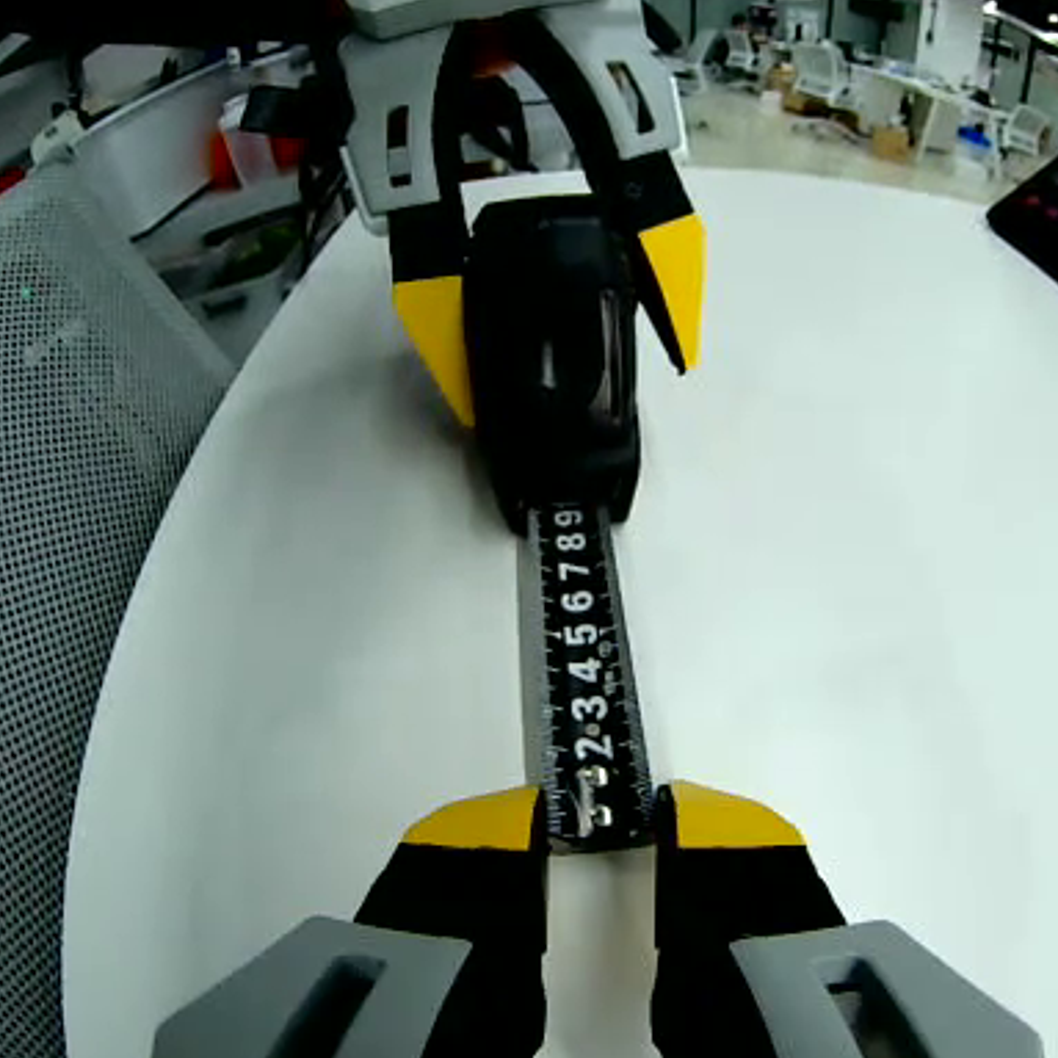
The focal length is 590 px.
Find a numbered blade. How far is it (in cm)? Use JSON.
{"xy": [592, 774], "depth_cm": 11.6}
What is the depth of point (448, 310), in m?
0.167
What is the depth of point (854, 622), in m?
0.157
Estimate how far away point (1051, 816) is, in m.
0.110
